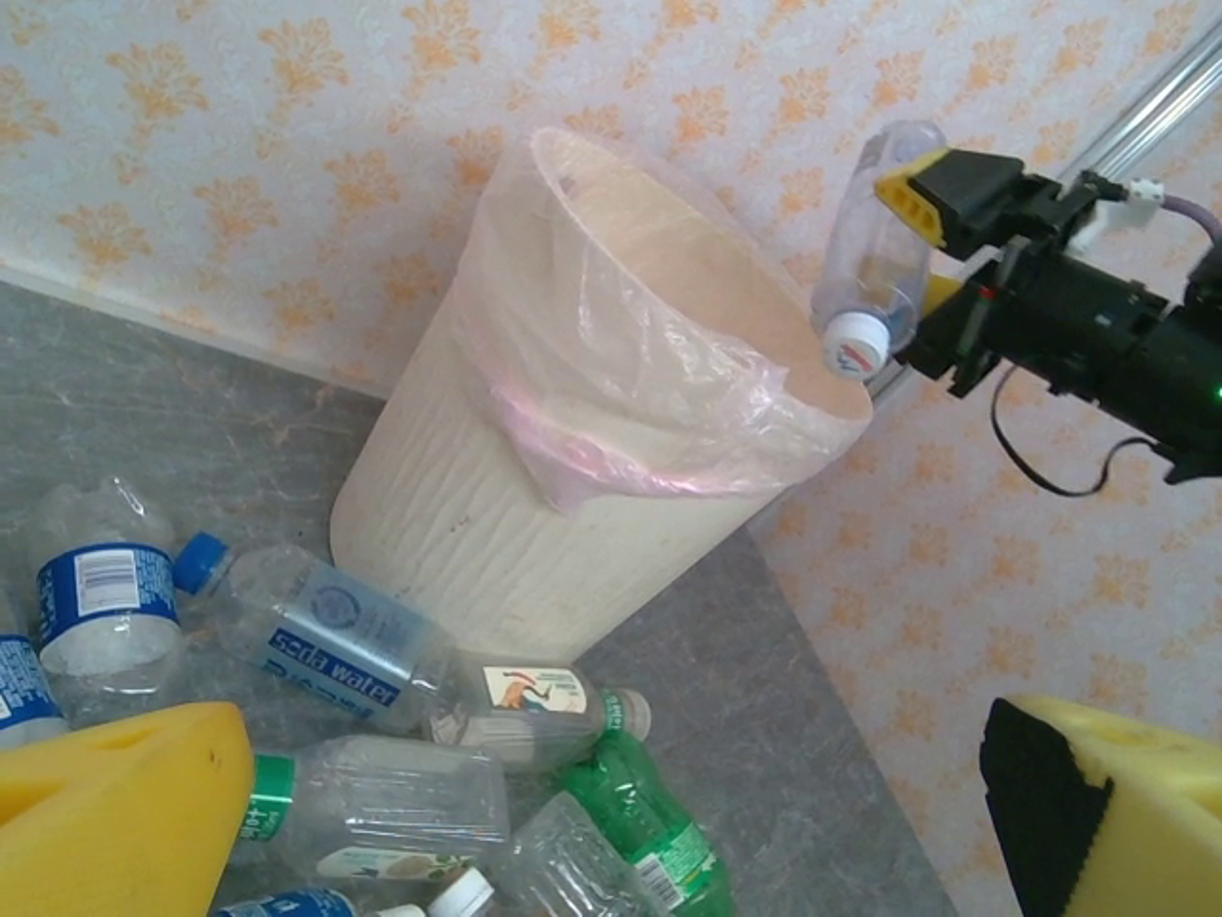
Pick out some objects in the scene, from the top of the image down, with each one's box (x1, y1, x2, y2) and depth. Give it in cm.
- white trash can: [330, 128, 871, 661], 34.7 cm
- green plastic bottle: [561, 732, 735, 917], 46.4 cm

